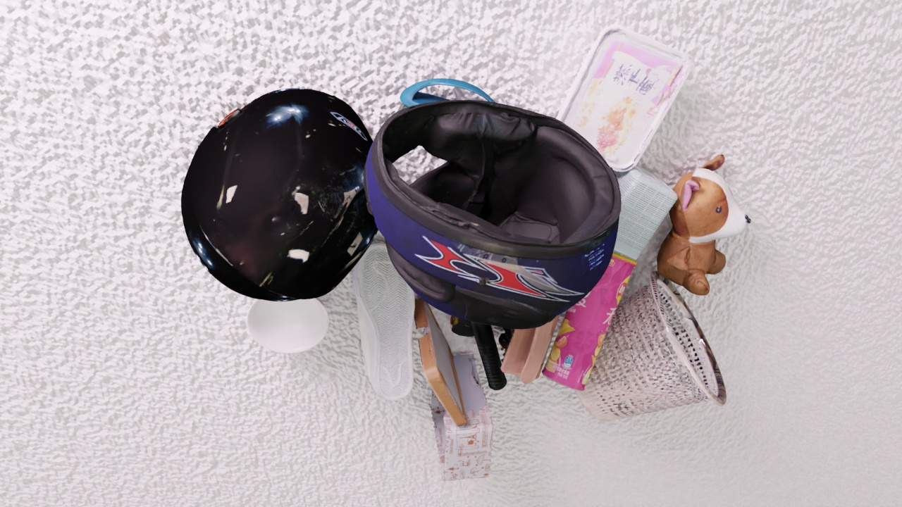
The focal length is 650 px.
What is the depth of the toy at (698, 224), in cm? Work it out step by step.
Edge pixels: (724, 155), (657, 272)
True size ≈ 20.0 cm
Size in pixels = sqrt((724 - 657)^2 + (272 - 155)^2) = 135 px
Distance = focal length * true size / size in pixels = 650 * 20.0 / 135 = 96.3 cm
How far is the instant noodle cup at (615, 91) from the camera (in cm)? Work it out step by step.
Edge pixels: (679, 52), (613, 170)
True size ≈ 18.0 cm
Size in pixels = sqrt((679 - 613)^2 + (170 - 52)^2) = 135 px
Distance = focal length * true size / size in pixels = 650 * 18.0 / 135 = 86.7 cm
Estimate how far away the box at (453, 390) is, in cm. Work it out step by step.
Edge pixels: (420, 299), (454, 480)
True size ≈ 29.3 cm
Size in pixels = sqrt((454 - 420)^2 + (480 - 299)^2) = 184 px
Distance = focal length * true size / size in pixels = 650 * 29.3 / 184 = 103.5 cm
